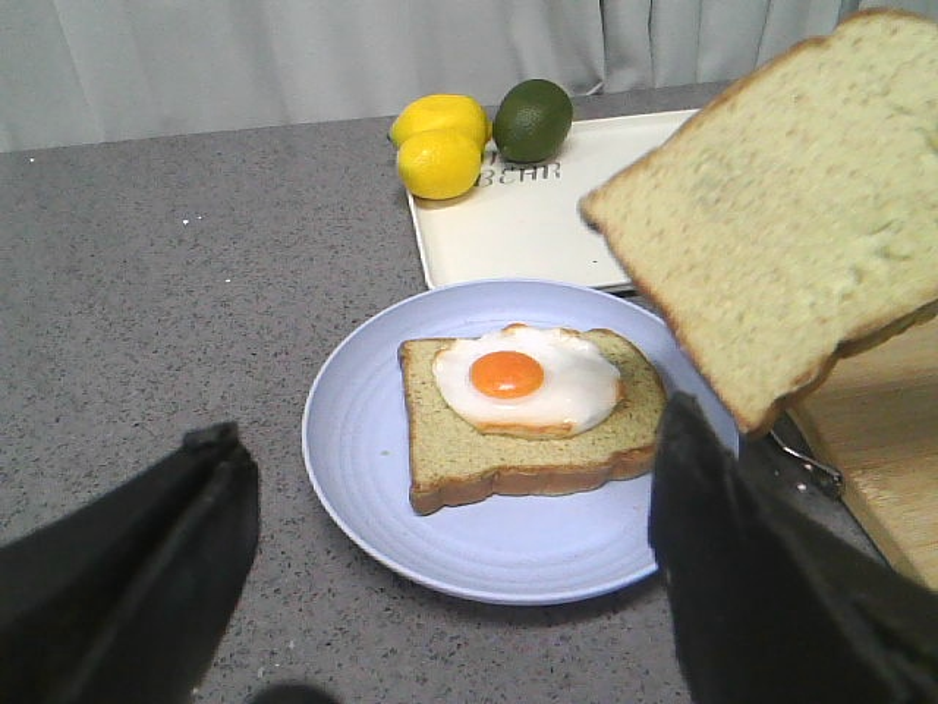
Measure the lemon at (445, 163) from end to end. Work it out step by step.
Physical size ≈ 6.8 cm
Opposite edges: (397, 163), (479, 163)
Size in the image = 479 - 397 = 82 px
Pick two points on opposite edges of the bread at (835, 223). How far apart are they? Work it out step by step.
Physical size ≈ 10.9 cm
Opposite edges: (734, 86), (911, 325)
Size in the image = sqrt((911 - 734)^2 + (325 - 86)^2) = 297 px
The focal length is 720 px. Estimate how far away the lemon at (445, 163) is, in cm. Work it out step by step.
Distance = focal length * physical size / size in the image = 720 * 6.8 / 82 = 59.7 cm
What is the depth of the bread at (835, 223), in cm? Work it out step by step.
Distance = focal length * physical size / size in the image = 720 * 10.9 / 297 = 26.4 cm
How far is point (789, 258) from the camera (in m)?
0.252
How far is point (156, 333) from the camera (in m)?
0.486
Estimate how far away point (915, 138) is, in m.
0.253
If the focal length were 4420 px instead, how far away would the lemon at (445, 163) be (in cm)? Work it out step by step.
Distance = focal length * physical size / size in the image = 4420 * 6.8 / 82 = 366.5 cm
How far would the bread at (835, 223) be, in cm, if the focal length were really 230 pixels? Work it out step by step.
Distance = focal length * physical size / size in the image = 230 * 10.9 / 297 = 8.4 cm
